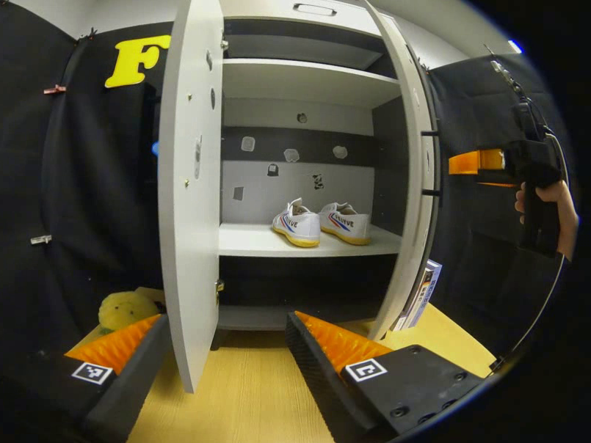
> Is the surface at (193, 242) or is the surface at (294, 255) the farther one from the camera? Answer in a sentence.
The surface at (294, 255) is the more distant one.
> Is the surface at (236, 251) or is the surface at (361, 122) the farther one from the camera? Answer in a sentence.
The surface at (361, 122) is the more distant one.
> Is the surface at (405, 118) or is the surface at (111, 287) the farther one from the camera? Answer in a sentence.
The surface at (111, 287) is the more distant one.
